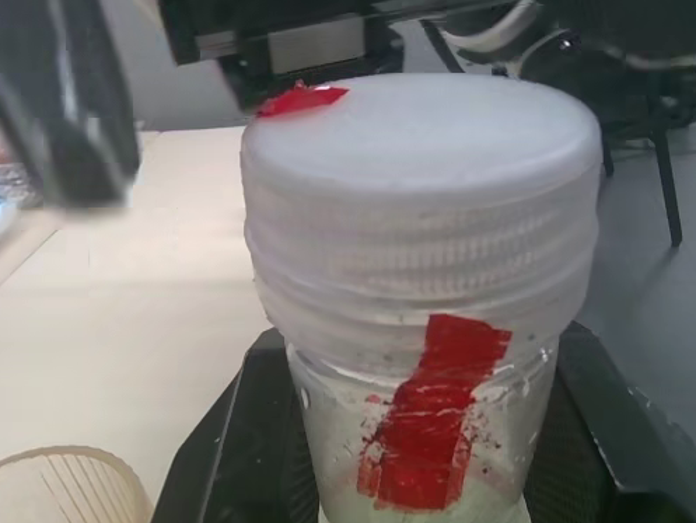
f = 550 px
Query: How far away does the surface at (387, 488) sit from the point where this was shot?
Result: 0.061 meters
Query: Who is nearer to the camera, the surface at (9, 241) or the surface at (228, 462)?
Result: The surface at (228, 462)
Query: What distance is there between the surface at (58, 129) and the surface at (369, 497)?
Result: 0.060 meters
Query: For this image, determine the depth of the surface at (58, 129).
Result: 0.072 meters
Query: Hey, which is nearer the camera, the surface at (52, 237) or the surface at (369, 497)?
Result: The surface at (369, 497)
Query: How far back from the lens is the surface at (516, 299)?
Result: 0.053 meters
